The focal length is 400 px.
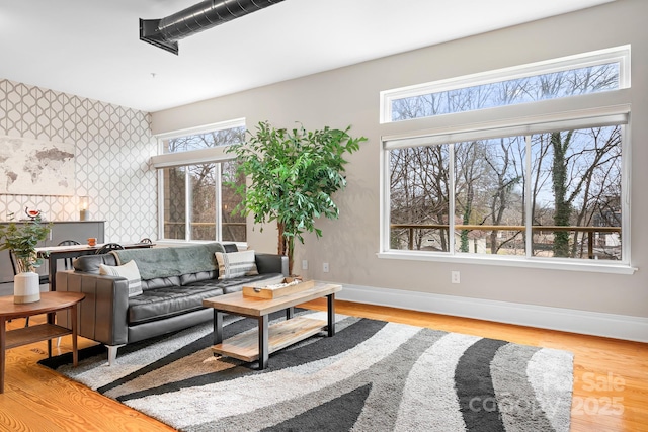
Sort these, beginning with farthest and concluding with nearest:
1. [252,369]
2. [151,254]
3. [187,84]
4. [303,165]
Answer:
[187,84]
[303,165]
[151,254]
[252,369]

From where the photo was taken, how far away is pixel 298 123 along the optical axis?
18.3 ft

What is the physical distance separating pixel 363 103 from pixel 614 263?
123 inches

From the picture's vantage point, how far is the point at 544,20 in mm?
3871

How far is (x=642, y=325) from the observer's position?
3.46 m

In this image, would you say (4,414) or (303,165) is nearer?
(4,414)

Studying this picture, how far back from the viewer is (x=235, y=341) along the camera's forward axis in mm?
3178

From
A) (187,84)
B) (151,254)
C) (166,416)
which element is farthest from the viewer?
(187,84)

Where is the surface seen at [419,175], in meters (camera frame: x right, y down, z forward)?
(1.14, -0.48, 4.77)

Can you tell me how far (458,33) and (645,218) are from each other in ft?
8.09

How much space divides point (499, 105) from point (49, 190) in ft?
20.5

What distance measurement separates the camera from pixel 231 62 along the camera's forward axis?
5.00 metres

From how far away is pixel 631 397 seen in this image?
7.98 ft

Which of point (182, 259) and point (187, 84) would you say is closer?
point (182, 259)

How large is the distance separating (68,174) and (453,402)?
634 centimetres

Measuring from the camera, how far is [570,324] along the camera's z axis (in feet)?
12.3

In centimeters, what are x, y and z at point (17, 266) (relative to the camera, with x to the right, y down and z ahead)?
(-291, 48, 381)

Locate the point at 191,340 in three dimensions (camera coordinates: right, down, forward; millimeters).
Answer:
(-1143, 1078, 3475)

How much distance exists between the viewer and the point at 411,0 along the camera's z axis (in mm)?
3516

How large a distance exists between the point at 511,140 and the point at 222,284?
3.31 metres

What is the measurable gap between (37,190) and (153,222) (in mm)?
1925

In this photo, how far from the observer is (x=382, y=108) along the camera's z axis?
16.1ft

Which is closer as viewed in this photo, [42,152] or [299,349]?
[299,349]
